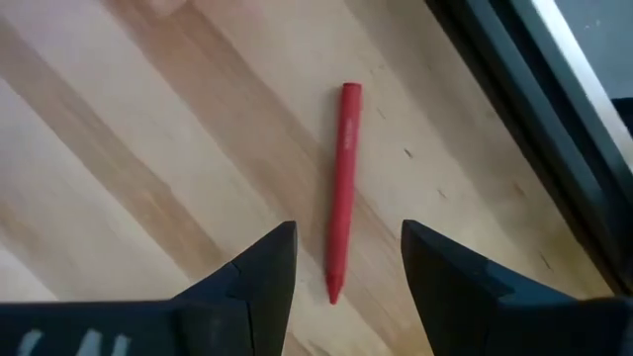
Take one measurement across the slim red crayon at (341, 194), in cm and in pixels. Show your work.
Physical size ≈ 8.8 cm
Endpoints: (332, 304), (352, 82)
Apparent size = √((352 − 332)² + (304 − 82)²) = 223 px
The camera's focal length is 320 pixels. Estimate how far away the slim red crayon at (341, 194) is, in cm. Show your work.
Distance from the camera = focal length × physical size / apparent size = 320 × 8.8 / 223 = 12.6 cm
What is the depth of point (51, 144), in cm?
11.4
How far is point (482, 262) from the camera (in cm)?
7.5
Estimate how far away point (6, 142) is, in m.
0.113
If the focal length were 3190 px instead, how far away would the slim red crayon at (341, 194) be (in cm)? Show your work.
Distance from the camera = focal length × physical size / apparent size = 3190 × 8.8 / 223 = 125.9 cm
